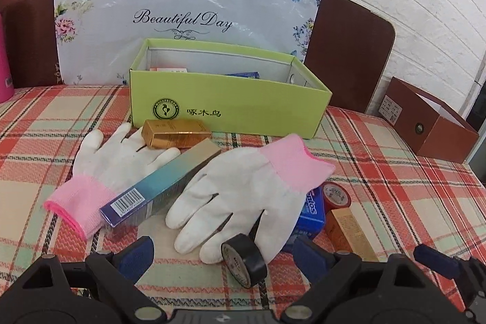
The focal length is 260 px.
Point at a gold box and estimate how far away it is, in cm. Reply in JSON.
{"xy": [174, 134], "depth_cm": 29.4}
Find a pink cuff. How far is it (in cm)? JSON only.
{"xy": [298, 164], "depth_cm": 23.0}
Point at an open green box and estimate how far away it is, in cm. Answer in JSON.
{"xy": [229, 105], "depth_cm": 33.1}
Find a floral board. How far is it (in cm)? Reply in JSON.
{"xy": [184, 13], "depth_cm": 37.1}
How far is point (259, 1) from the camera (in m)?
0.37
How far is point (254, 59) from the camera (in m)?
0.44
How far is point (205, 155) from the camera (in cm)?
26.7
